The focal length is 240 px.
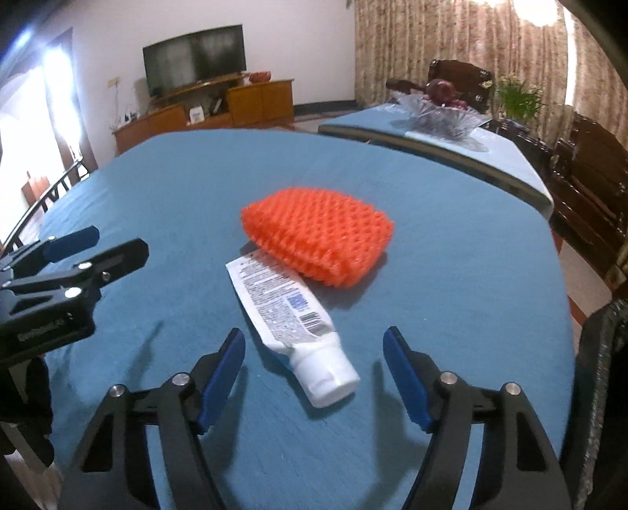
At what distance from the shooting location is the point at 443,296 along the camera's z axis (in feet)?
0.521

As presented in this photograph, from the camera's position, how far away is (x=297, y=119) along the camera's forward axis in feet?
8.864

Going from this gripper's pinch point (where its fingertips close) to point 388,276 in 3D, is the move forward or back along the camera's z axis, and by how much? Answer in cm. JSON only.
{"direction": "forward", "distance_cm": 4.6}

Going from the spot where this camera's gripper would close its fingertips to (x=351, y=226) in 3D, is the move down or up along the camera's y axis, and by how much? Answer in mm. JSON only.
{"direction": "up", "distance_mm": 65}

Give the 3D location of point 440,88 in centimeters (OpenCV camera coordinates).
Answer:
(30.9, -43.5, 40.4)

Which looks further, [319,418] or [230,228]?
[230,228]

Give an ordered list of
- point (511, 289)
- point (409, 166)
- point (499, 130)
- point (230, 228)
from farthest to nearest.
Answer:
point (499, 130) → point (409, 166) → point (230, 228) → point (511, 289)

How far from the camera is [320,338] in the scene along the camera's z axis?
122 millimetres

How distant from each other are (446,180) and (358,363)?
0.291 m

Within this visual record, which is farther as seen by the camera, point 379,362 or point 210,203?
point 210,203

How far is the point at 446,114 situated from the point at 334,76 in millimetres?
3436

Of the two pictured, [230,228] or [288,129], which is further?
[288,129]

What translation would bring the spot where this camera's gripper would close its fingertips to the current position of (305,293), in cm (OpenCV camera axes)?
(-0.7, -1.9, 2.9)

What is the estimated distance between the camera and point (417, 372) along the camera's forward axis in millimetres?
75

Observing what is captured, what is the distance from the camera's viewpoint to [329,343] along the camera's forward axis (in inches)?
4.61

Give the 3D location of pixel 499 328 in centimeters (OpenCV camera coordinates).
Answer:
(13.6, 4.5, 13.5)

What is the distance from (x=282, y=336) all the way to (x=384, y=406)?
6.9 cm

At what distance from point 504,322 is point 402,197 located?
175 millimetres

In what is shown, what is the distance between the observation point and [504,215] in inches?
9.20

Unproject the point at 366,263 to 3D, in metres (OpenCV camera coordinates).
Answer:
(0.033, -0.002, 0.151)

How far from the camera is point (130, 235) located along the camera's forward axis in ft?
0.771

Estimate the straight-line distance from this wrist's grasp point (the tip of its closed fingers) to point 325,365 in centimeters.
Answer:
2.6

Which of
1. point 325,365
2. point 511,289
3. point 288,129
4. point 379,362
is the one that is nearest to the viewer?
point 325,365

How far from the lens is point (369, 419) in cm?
10.7

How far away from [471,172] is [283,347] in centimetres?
49.2

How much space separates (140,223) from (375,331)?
303 millimetres

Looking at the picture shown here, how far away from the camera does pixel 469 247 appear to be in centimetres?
19.4
